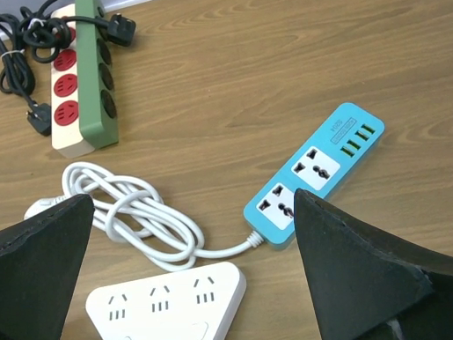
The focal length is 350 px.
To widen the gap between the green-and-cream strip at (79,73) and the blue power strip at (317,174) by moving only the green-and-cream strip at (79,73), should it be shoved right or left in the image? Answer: left
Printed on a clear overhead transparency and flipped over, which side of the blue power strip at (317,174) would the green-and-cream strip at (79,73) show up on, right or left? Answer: right
